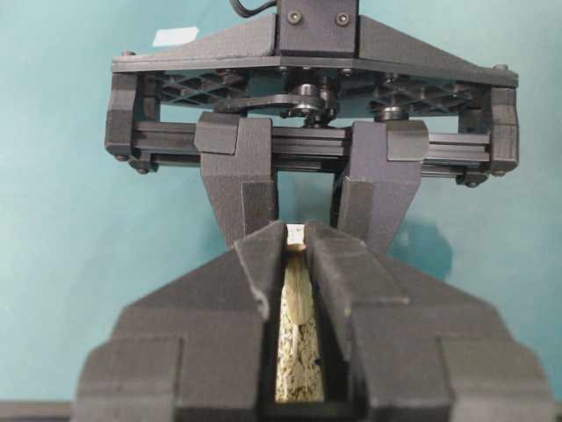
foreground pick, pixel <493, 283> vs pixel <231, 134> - pixel <231, 134>
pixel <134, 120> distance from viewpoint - 0.186 meters
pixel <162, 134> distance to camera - 0.188 meters
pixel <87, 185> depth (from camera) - 0.266 meters
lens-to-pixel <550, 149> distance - 0.279 meters
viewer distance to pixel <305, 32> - 0.168 meters
